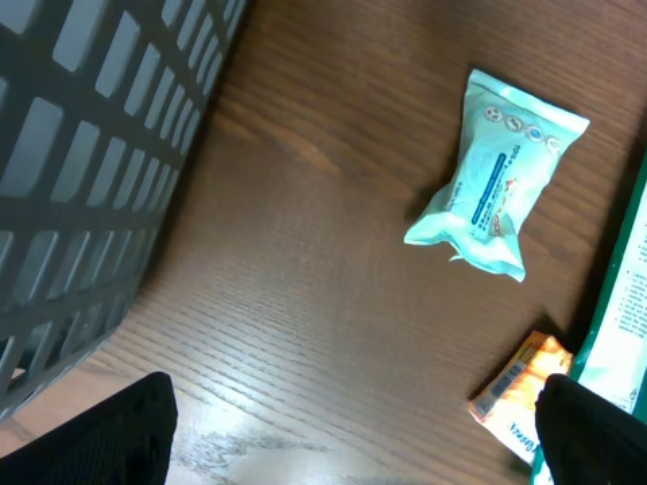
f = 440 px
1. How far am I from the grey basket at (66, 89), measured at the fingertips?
10.9 centimetres
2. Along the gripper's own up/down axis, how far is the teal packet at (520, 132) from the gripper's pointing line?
Up by 1.2 centimetres
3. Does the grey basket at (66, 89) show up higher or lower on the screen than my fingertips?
Higher
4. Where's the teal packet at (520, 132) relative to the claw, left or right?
Right
